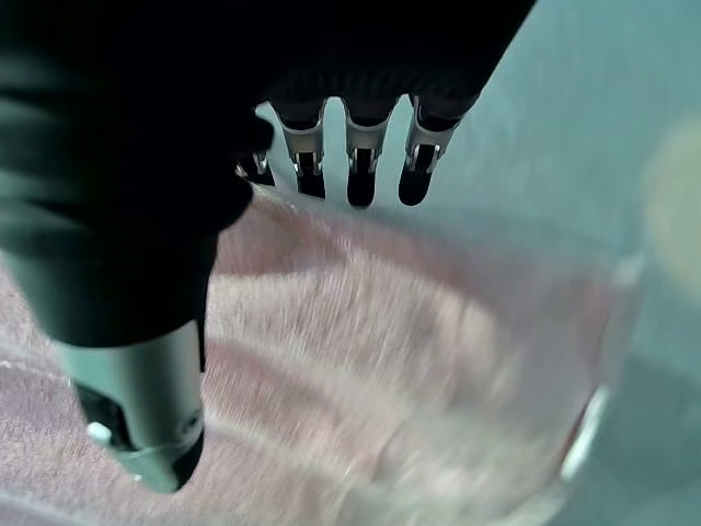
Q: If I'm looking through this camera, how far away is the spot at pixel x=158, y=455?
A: About 3 inches
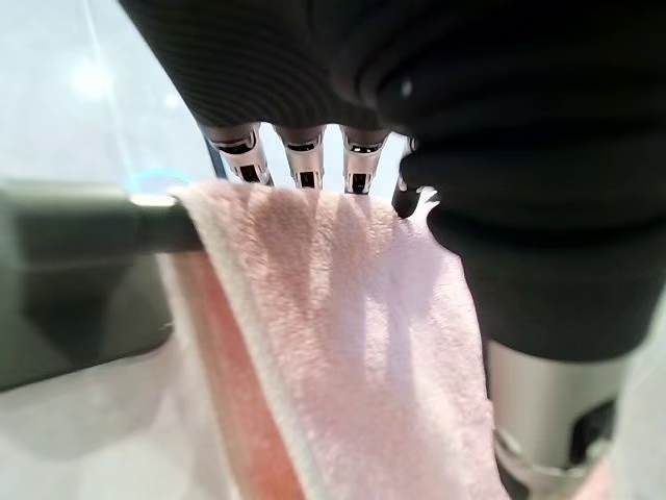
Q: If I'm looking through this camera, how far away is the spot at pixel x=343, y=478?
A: About 4 inches
